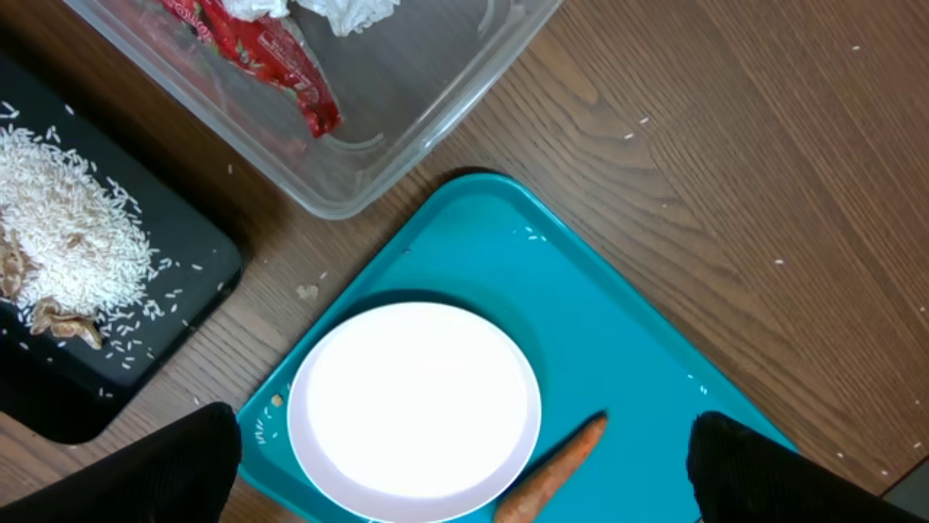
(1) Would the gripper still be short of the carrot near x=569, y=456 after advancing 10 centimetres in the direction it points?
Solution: yes
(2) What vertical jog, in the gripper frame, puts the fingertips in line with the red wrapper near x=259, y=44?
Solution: The gripper should go 6.7 centimetres up.
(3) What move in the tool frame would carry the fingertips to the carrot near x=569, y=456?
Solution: Move 8.3 centimetres to the right, 23.3 centimetres down and 20.0 centimetres forward.
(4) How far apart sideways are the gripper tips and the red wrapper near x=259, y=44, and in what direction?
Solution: 11.7 centimetres to the left, roughly.
